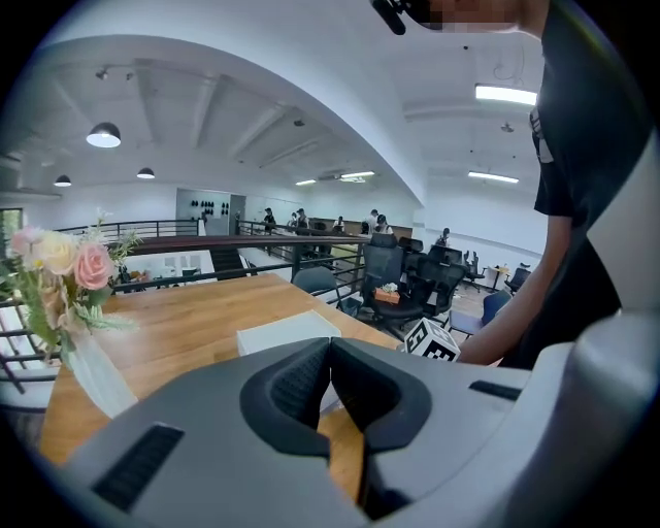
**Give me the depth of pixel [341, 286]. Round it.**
208 centimeters.

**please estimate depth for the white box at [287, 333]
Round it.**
40 centimeters.

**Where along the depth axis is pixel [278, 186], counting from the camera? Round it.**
606 centimeters.

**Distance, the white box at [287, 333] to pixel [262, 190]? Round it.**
653 centimeters.

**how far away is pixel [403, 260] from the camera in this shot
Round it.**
211 centimeters.

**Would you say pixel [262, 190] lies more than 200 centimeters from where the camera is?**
Yes.

